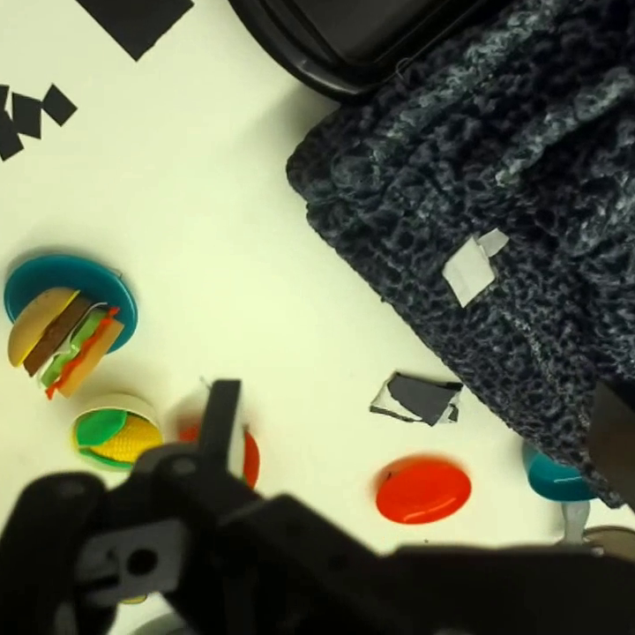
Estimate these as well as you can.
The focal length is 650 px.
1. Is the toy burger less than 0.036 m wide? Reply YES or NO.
NO
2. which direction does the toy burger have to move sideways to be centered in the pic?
right
